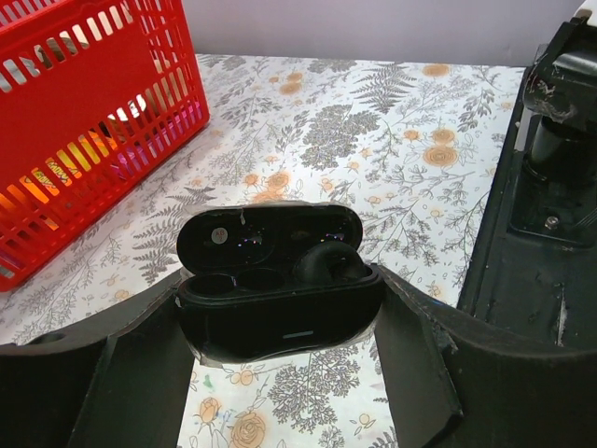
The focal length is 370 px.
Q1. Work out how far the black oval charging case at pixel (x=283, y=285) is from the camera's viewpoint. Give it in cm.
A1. It's about 11.3 centimeters away.

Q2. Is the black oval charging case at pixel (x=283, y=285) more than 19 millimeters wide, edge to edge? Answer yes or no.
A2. Yes

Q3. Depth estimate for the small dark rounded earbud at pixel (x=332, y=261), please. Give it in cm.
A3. Depth: 12.0 centimeters.

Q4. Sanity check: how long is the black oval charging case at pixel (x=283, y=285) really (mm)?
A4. Around 67 millimeters, longest side.

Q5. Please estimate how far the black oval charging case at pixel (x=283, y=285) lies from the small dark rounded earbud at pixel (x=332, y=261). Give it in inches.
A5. 0.7 inches

